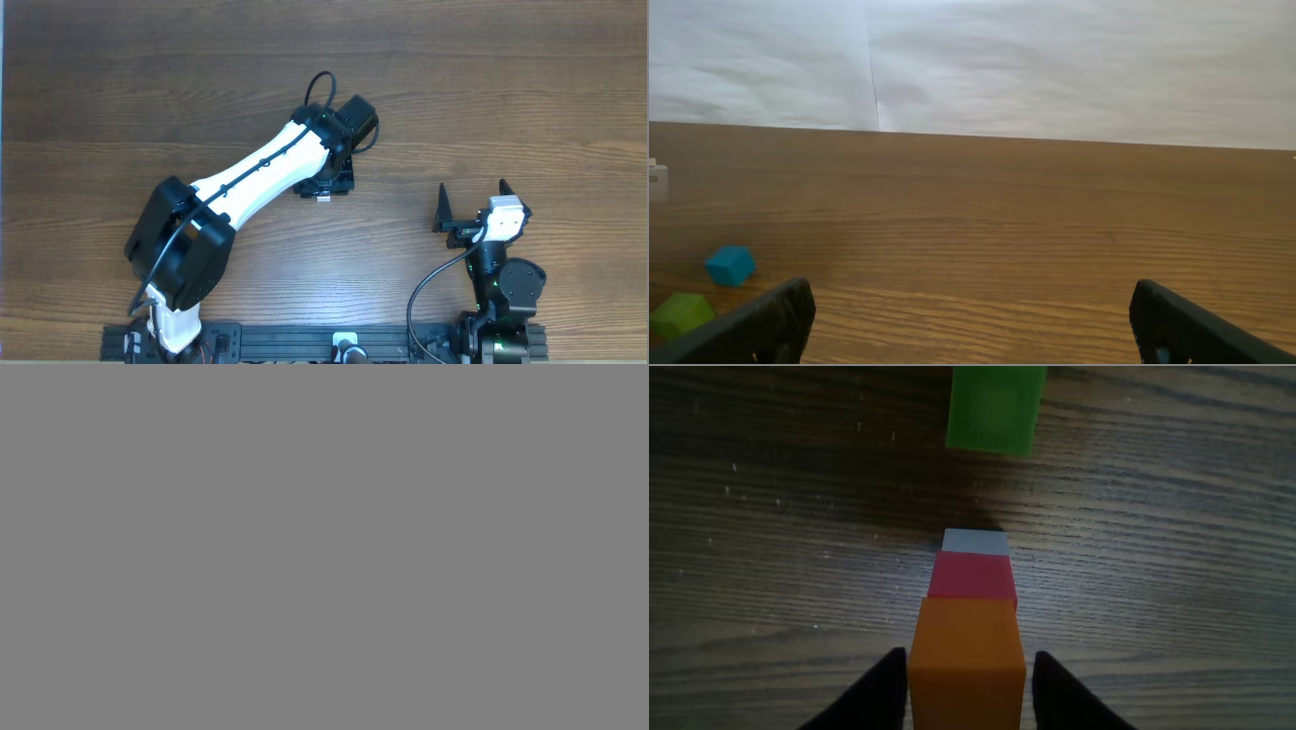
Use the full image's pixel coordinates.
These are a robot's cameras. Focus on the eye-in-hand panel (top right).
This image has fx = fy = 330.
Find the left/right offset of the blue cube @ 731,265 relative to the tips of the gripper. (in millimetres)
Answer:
228 mm to the left
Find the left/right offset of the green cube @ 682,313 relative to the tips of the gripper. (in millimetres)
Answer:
229 mm to the left
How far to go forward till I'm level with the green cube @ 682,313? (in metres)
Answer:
0.10 m
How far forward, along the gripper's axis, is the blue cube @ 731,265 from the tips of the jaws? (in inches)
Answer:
6 in
